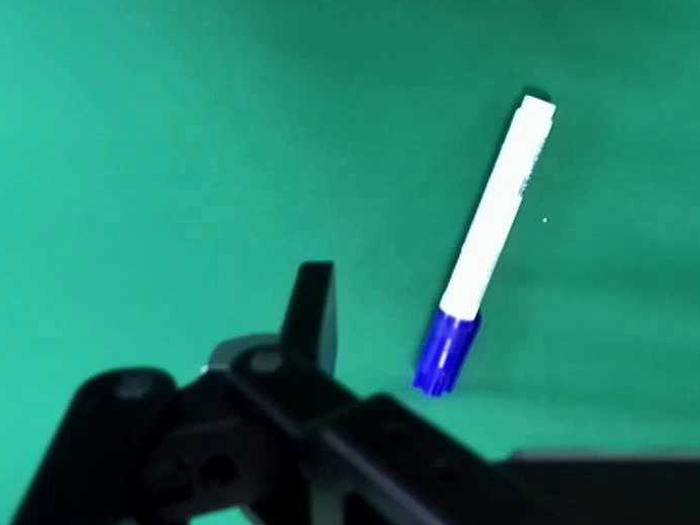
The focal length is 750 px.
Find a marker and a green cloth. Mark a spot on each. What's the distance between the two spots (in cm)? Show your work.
Marker: at (458, 318), depth ≈ 31.2 cm
Green cloth: at (146, 57), depth ≈ 29.9 cm
Offset across the image ≈ 16.5 cm
Depth offset = 31.2 - 29.9 = 1.3 cm
Straight-line distance = √(offset across the image² + depth offset²) = √(16.5² + 1.3²) = 16.6 cm
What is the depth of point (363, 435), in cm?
9.0
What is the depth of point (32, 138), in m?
0.30
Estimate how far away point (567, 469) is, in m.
0.10
